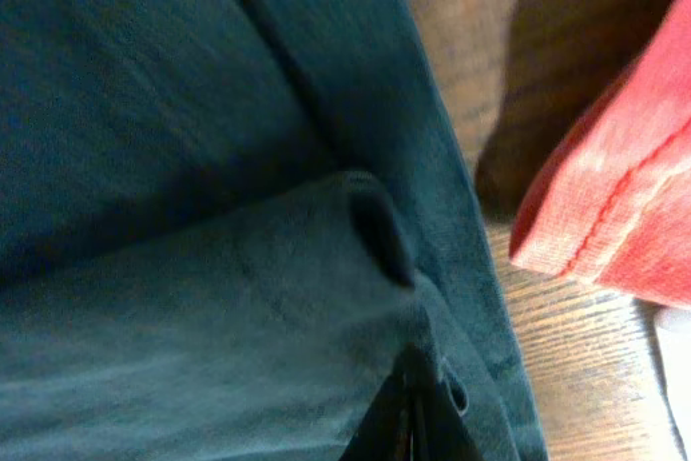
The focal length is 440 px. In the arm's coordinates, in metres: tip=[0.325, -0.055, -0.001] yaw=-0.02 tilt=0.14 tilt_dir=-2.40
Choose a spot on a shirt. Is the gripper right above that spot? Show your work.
Shirt: pixel (187, 201)
Where the gripper would land: (412, 380)
Offset right in the picture ≈ -0.043 m
Offset up in the picture ≈ 0.043 m
Picture right, in the arm's axes = (cos(yaw), sin(yaw)) = (cos(-0.02), sin(-0.02)) = (1.000, -0.020)
Picture up, in the arm's axes = (-sin(yaw), cos(yaw)) = (0.020, 1.000)
Move = offset right * picture right + offset up * picture up = -0.043 * (1.000, -0.020) + 0.043 * (0.020, 1.000) = (-0.042, 0.044) m
Goal = tip + move = (0.325, -0.055) + (-0.042, 0.044) = (0.283, -0.011) m
Distance to move = sqrt((-0.042)^2 + 0.044^2) = 0.061 m
Lined up (within 0.02 m)? 0.061 >= 0.02, so no
